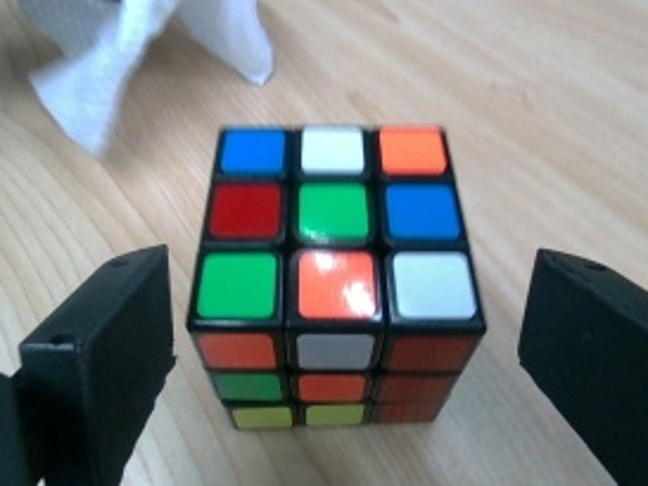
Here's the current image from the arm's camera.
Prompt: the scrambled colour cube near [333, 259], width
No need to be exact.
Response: ~5 centimetres

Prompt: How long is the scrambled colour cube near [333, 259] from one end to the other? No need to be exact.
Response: ~8 centimetres

